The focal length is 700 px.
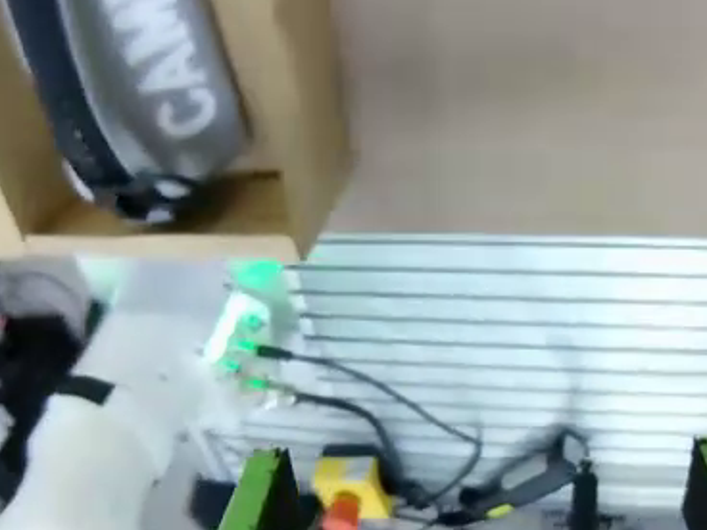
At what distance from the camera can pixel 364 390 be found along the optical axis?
28.98 inches

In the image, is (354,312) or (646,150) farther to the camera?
(354,312)

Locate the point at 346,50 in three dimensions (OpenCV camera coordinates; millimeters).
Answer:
(-5, -113, 358)

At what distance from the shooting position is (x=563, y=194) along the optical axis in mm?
375

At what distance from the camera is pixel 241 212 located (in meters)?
0.37

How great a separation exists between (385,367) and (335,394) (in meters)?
0.07

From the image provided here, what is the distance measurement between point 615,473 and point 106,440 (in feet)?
1.75

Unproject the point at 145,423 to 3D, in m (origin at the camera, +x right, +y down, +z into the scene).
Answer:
(-0.177, 0.130, 0.561)

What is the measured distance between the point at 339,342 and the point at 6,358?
1727 millimetres

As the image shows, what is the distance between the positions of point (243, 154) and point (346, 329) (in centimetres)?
31.8

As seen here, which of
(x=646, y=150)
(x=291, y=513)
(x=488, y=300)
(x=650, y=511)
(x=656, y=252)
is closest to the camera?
(x=291, y=513)

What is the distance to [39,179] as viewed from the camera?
39.9cm

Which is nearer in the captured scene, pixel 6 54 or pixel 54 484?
pixel 6 54

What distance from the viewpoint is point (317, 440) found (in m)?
0.81

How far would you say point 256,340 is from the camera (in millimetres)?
689

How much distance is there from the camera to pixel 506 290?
2.000 feet

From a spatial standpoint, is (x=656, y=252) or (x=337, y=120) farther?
(x=656, y=252)

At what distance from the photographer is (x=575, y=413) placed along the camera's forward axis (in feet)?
2.23

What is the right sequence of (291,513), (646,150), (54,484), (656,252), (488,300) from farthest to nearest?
(488,300), (656,252), (54,484), (646,150), (291,513)

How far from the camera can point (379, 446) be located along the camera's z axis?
78.2 cm

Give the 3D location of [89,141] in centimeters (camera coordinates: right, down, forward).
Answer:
(-12.8, -5.9, 31.8)

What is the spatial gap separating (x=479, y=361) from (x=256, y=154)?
35.6cm

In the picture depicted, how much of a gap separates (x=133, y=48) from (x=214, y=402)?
1.276 feet
